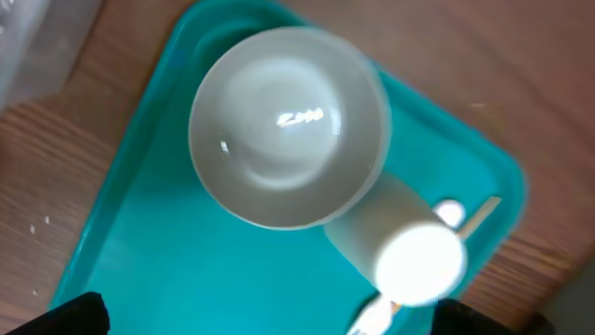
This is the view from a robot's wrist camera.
How far is the teal tray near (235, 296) displaced sideways from the gripper fingers (centimeters)?
3.0 centimetres left
How deep is the teal tray relative to the fingertips, in the gripper's pointing direction (centimeters)?
15.0 centimetres
